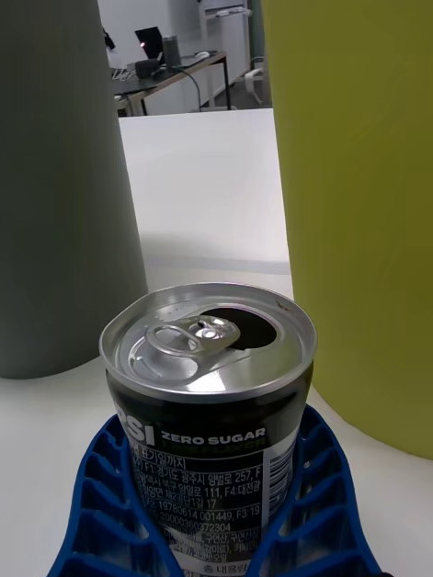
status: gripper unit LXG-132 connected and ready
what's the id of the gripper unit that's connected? LXG-132
depth from camera for the spot seen at [150, 38]
In mm, please. Roughly is fine. 2159 millimetres.
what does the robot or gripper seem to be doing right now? it seems to be grasping a drink can with its blue fingers.
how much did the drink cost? i can't tell the price from the photo.
Depth estimate for the desk seen at [168, 73], please. In mm, please. Roughly is fine. 1848 millimetres.
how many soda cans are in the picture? just one
depth from camera for the spot at [385, 546]
In mm, please. Roughly is fine. 157 millimetres.
